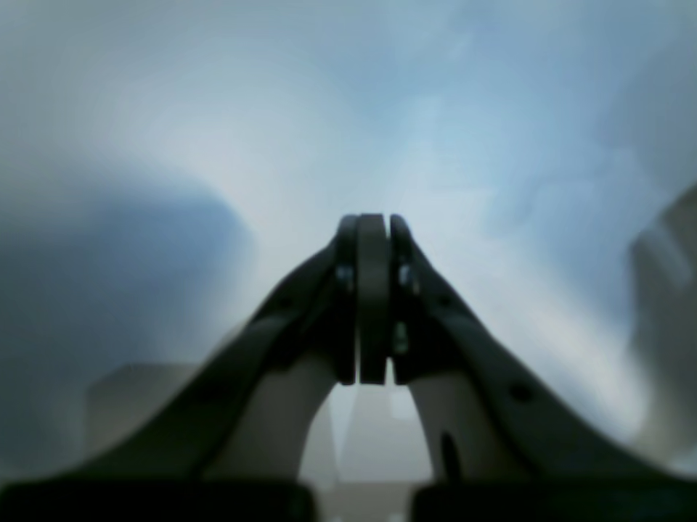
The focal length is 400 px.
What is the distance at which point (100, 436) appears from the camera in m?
0.163

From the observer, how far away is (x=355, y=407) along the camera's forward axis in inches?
6.38

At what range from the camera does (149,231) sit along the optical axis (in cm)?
16.6

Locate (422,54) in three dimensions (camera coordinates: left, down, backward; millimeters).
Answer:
(-33, -90, -171)

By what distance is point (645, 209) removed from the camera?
0.546 ft

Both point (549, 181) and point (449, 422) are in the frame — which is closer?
point (449, 422)

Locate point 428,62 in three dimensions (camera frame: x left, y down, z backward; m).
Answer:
(-0.035, -0.086, -0.171)

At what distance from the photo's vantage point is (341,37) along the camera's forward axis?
0.563 ft

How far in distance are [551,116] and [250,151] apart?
0.131m

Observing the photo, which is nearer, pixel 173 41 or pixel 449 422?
pixel 449 422

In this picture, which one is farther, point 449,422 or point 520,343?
point 520,343

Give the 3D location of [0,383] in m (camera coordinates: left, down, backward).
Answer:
(0.140, 0.049, -0.164)

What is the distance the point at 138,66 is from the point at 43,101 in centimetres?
4.1

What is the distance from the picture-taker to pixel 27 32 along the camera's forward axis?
0.557ft

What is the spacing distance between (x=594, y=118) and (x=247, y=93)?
0.152m

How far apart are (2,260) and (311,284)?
0.151 m

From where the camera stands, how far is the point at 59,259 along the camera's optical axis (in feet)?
0.544

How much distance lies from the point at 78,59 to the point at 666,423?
29.3cm

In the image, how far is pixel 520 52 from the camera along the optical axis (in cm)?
17.1

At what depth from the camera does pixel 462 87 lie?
0.170m

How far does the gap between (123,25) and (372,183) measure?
0.406 feet
